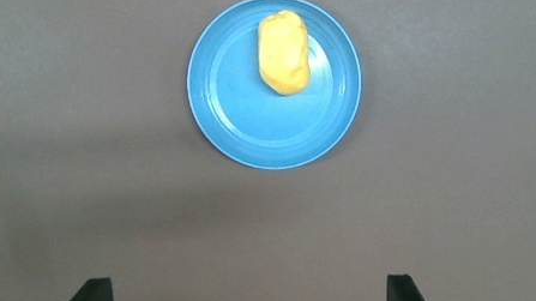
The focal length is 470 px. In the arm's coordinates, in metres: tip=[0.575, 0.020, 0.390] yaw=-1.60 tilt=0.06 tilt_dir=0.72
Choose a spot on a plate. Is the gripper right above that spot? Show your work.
Plate: pixel (266, 130)
Where the gripper would land: (282, 141)
Offset right in the picture ~ -0.018 m
Offset up in the picture ~ 0.014 m
Picture right, in the arm's axes = (cos(yaw), sin(yaw)) = (cos(-1.60), sin(-1.60)) = (-0.029, -1.000)
Picture up, in the arm's axes = (-sin(yaw), cos(yaw)) = (1.000, -0.029)
Move = offset right * picture right + offset up * picture up = -0.018 * (-0.029, -1.000) + 0.014 * (1.000, -0.029) = (0.015, 0.018) m
Target = tip + move = (0.575, 0.020) + (0.015, 0.018) = (0.590, 0.038) m
Length of the move = sqrt(0.015**2 + 0.018**2) = 0.023 m
Lined up (within 0.02 m)? 0.023 >= 0.02, so no
